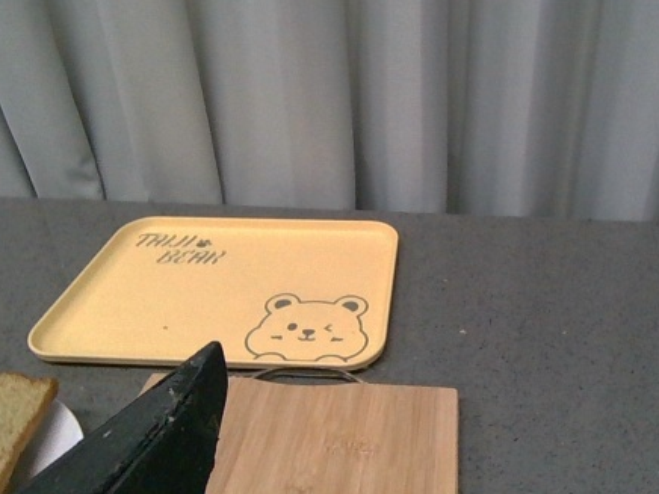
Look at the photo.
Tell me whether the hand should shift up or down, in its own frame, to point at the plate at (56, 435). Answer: Down
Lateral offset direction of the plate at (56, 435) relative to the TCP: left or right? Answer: left
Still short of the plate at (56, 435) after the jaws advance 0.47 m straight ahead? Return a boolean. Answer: False
